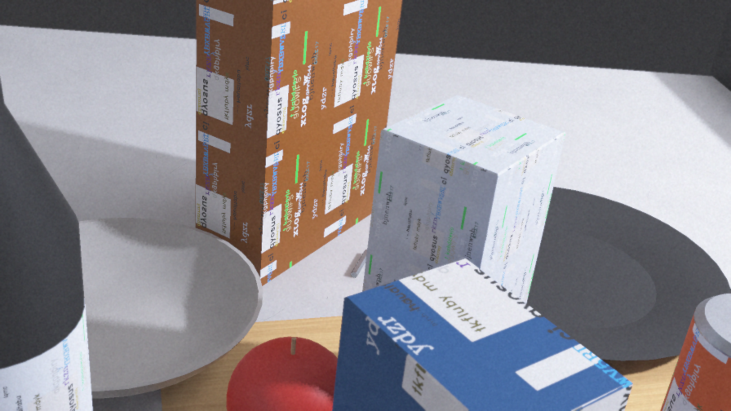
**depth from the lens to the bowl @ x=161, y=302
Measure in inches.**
23.5 in, roughly.

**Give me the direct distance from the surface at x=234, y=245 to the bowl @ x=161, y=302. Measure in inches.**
I get 2.7 in.

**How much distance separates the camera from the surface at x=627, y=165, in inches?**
About 35.1 in.

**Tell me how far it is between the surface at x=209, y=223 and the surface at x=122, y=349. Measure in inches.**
The distance is about 4.9 in.

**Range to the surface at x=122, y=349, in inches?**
Its depth is about 21.7 in.

